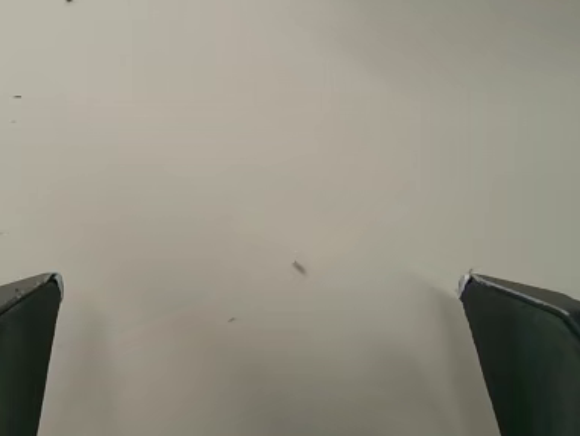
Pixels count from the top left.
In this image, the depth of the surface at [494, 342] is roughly 9.5 centimeters.
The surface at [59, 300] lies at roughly 9.8 centimeters from the camera.
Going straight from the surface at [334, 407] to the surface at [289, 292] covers 2.7 centimeters.
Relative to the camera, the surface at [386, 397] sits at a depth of 9.9 centimeters.
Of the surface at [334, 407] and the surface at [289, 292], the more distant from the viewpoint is the surface at [289, 292].
